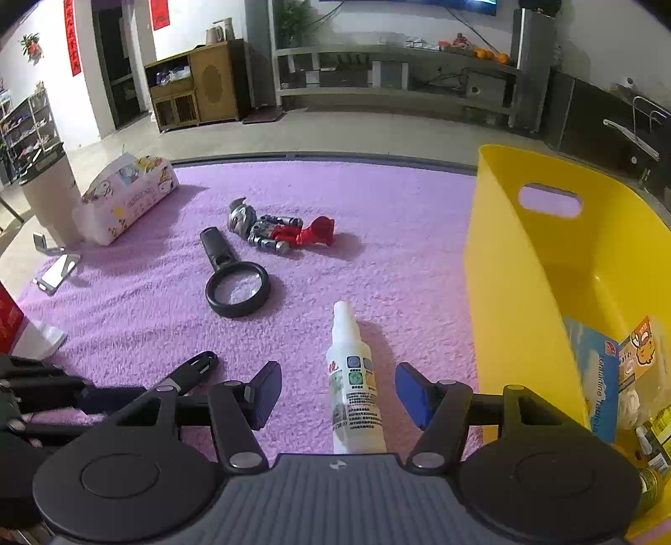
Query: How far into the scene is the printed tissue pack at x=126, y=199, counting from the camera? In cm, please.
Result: 33.9 cm
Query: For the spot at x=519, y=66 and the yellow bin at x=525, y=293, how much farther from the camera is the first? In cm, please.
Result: 127.8 cm
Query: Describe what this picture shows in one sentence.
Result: A black gripper reaches over a table covered with a purple cloth holding a white bottle, a black magnifying glass, a toy figure, a printed soft pack and a yellow bin of packaged items, with a living area behind.
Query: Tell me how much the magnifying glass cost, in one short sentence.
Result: I can't tell its price from the photo.
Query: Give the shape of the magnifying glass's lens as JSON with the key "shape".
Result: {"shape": "round"}
